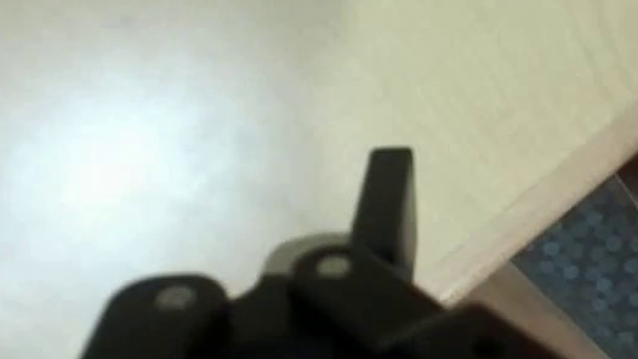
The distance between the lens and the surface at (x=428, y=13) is 40 cm.
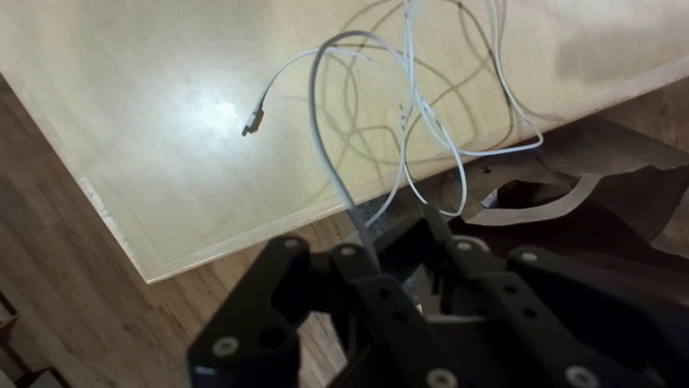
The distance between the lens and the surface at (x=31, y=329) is 158 cm.
